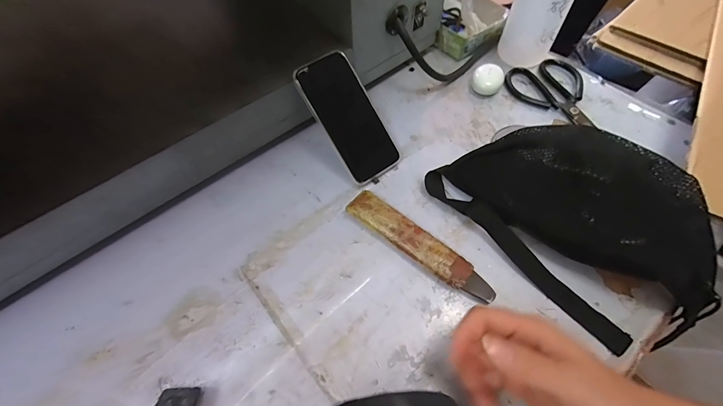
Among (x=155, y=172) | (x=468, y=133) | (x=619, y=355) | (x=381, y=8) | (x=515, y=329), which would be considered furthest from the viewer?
(x=468, y=133)

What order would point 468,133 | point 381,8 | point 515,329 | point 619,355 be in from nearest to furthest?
point 515,329 < point 619,355 < point 381,8 < point 468,133

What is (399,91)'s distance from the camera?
522 mm

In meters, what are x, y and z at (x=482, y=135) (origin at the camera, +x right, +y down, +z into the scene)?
(0.175, -0.098, 0.469)

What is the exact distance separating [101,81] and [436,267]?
46.2 centimetres

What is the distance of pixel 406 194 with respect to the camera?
421 millimetres

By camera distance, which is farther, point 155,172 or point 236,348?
point 155,172

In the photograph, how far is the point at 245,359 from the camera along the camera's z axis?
327mm

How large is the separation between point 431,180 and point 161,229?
34.7 centimetres

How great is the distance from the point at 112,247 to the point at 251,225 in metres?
0.178

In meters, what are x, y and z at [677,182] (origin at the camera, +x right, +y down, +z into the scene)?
(0.311, -0.020, 0.321)

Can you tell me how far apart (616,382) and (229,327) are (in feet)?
1.111

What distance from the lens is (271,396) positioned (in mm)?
311

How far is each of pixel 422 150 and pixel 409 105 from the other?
3.64 inches

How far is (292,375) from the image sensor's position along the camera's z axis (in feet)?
1.047

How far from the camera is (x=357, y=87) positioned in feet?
1.399

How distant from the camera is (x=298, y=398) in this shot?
0.309 m

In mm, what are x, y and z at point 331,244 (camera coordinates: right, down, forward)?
(-36, 50, 386)

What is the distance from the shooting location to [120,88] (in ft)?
1.340

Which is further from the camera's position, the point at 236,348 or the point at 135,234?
the point at 135,234

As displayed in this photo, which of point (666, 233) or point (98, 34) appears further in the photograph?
point (98, 34)

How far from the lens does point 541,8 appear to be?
17.97 inches

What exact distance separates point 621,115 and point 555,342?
0.404 metres
